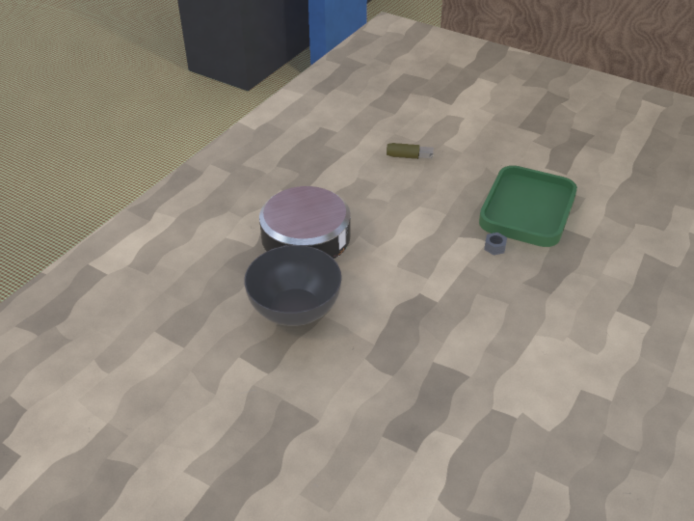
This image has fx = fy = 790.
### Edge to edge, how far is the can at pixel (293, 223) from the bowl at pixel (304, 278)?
approx. 7 millimeters

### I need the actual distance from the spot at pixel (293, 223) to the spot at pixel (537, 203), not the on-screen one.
approx. 251 millimeters

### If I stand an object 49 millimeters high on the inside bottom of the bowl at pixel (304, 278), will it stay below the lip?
no

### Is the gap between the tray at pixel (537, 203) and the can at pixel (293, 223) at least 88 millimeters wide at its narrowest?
yes

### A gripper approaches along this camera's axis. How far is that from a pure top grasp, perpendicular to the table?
approx. 47 degrees

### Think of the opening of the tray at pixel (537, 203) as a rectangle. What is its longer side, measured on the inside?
approx. 93 millimeters

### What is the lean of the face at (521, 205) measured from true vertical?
approx. 90 degrees

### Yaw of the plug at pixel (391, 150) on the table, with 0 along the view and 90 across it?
approx. 82 degrees

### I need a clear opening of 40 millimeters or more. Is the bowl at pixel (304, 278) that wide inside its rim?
yes

